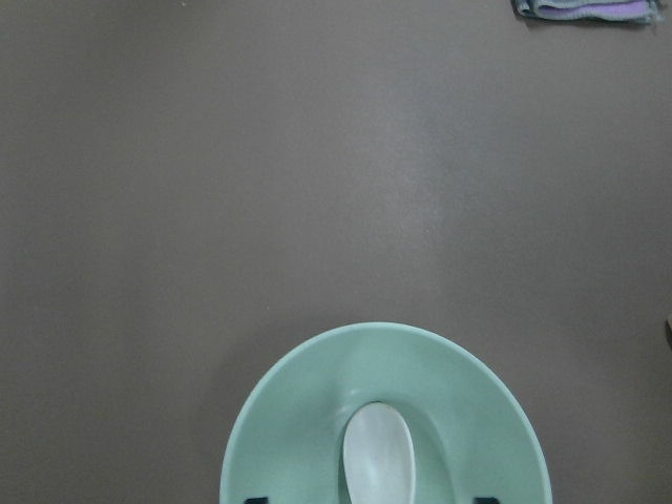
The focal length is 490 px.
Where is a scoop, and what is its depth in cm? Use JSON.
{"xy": [381, 462], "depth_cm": 24.4}
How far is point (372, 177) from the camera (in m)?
0.328
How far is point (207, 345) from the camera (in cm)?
27.5
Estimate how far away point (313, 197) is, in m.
0.320
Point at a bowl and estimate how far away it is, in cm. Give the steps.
Position in the image: (285, 420)
Edge pixels: (239, 413), (524, 413)
Span in the image = 524 - 239 = 285 px
Physical span ≈ 12.3 cm
Distance = focal length · physical span / span in the image = 490 · 12.3 / 285 = 21.1 cm
